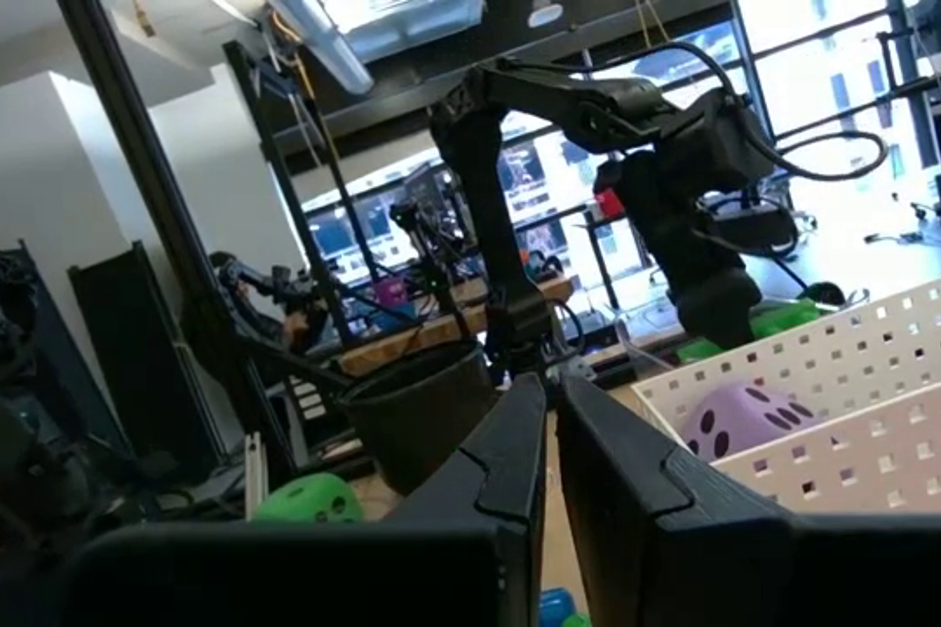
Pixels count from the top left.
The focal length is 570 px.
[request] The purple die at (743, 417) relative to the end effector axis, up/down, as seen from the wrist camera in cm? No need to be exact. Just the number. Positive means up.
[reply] -13
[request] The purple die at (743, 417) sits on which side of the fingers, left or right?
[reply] right
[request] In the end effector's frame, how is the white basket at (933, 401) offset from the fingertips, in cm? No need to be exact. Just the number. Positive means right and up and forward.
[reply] +19, -8, +14
